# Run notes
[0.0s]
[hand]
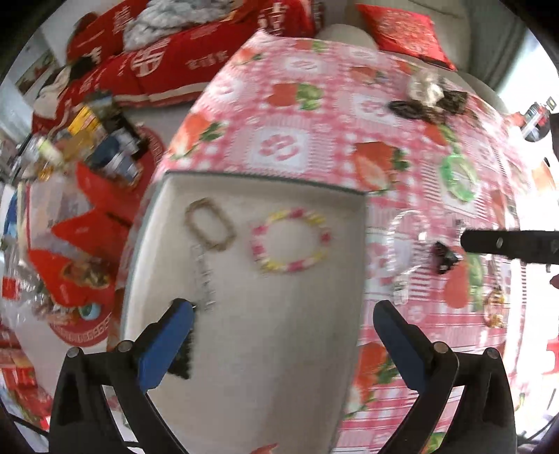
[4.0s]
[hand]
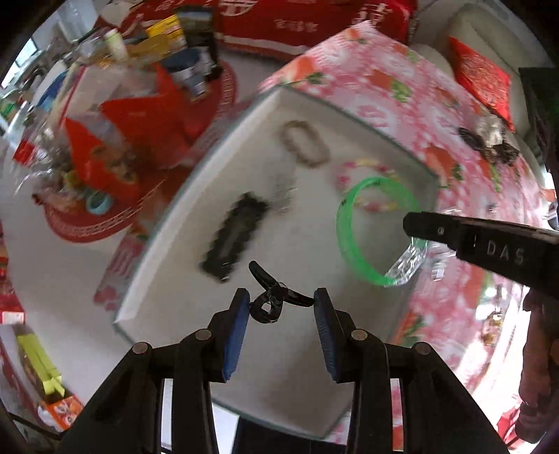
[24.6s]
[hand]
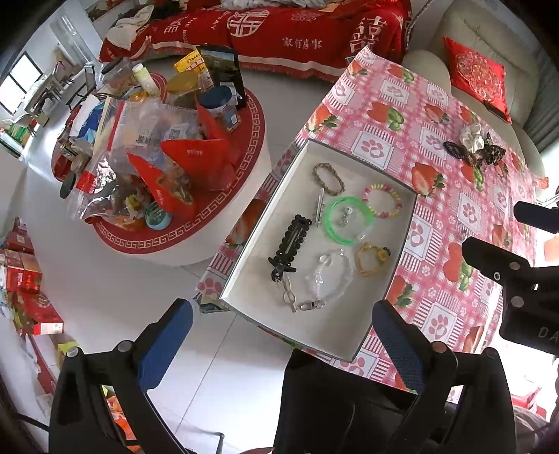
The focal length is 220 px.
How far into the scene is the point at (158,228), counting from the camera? ~54.5 cm
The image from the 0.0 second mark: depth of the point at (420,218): ~21.5 cm
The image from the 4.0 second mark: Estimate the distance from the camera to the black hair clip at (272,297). ~12.0 cm
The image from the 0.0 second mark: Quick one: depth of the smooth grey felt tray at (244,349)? ~17.5 cm
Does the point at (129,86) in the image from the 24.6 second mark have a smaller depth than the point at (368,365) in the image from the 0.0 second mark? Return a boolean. False
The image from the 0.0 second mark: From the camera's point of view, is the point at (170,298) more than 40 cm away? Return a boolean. False
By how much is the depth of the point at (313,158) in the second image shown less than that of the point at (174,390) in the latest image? 54.9 cm
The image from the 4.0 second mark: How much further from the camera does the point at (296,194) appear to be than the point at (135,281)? ~5.1 cm
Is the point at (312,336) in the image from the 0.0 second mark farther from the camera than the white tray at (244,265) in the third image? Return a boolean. False
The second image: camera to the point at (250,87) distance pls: ~91.4 cm
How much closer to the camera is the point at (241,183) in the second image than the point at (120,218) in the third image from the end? 14.9 cm
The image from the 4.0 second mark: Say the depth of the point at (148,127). ~28.3 cm
